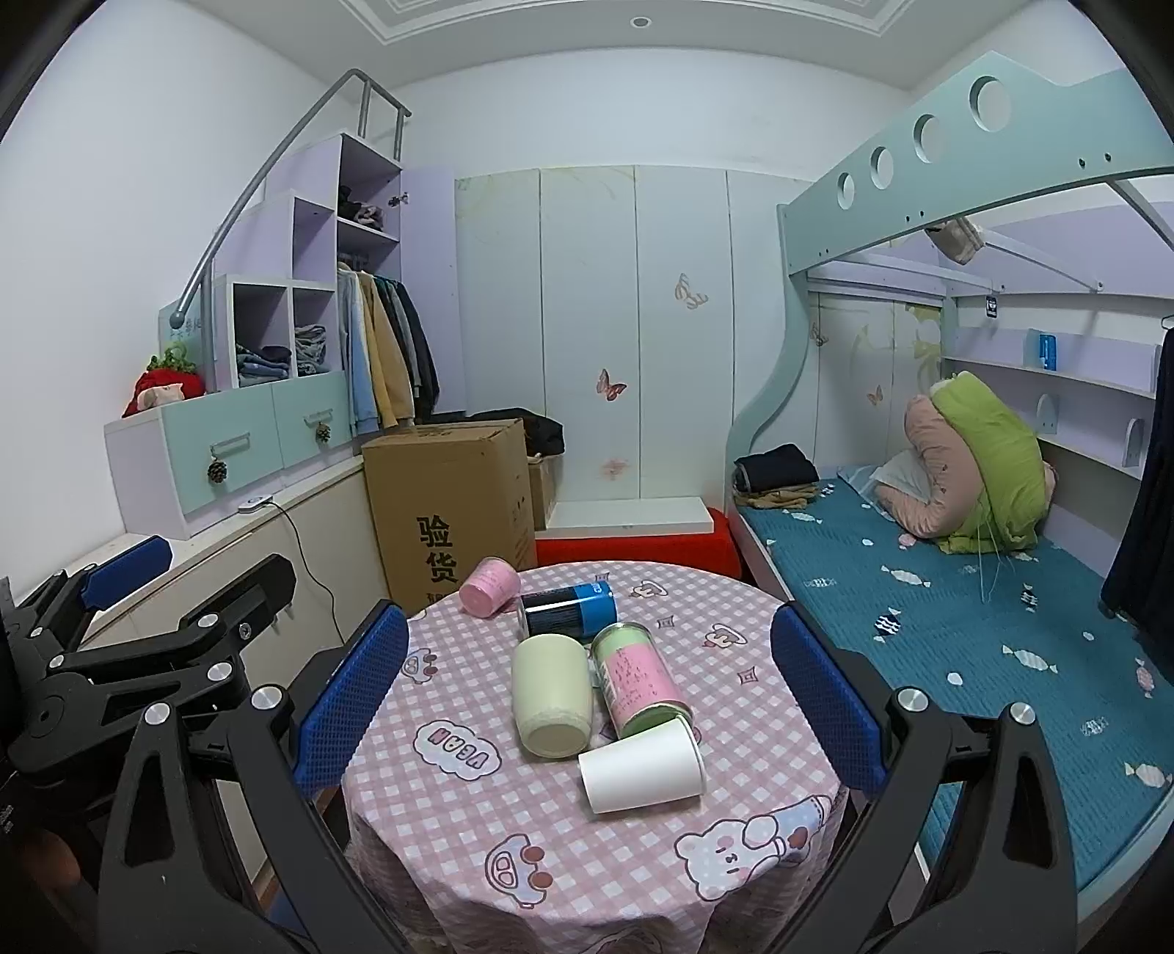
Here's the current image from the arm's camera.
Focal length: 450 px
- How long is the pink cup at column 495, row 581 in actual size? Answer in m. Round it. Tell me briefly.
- Roughly 0.09 metres.
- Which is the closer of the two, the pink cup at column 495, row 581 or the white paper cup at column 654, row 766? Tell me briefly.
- Should be the white paper cup.
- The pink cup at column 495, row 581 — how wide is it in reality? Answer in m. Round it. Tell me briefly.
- 0.06 metres or so.
